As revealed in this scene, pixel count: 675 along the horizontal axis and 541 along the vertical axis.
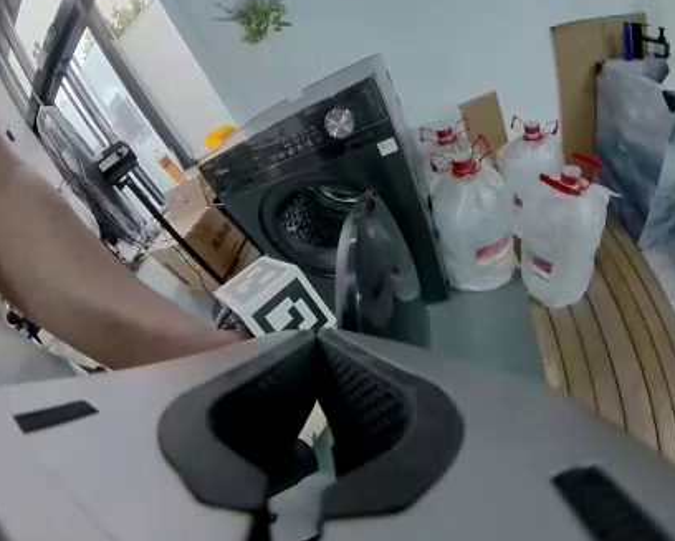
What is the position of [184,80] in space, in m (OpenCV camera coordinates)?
(-1.116, -1.334, 1.273)

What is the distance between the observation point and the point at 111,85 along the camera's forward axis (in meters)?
1.33

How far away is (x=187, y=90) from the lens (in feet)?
4.39

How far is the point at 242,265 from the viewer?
1.74 meters

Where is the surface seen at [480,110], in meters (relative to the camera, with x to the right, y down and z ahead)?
(0.692, -0.709, 0.934)

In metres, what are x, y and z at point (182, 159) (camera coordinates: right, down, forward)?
(-1.368, -0.927, 1.807)

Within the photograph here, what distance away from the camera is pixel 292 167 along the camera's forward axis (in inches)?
22.63

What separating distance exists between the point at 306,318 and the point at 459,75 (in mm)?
1238

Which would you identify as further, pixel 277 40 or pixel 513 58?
pixel 513 58

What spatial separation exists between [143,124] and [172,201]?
89.2cm

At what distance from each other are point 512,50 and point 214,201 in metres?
1.82

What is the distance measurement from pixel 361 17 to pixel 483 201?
3.000 ft

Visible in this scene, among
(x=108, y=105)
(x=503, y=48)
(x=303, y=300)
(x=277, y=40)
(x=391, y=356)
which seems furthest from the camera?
(x=108, y=105)

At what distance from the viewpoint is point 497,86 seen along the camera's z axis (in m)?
0.85

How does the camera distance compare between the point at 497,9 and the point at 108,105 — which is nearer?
the point at 497,9

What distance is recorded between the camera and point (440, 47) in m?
0.77

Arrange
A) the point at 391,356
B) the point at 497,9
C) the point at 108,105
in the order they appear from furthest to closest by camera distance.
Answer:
the point at 108,105, the point at 497,9, the point at 391,356

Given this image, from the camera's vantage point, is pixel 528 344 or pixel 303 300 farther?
pixel 528 344

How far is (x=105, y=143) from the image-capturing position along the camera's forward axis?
179.9cm

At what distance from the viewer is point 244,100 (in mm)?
1092

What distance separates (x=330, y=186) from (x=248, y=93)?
3.157 ft

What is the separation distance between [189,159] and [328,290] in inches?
71.13

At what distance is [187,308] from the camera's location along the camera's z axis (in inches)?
67.06
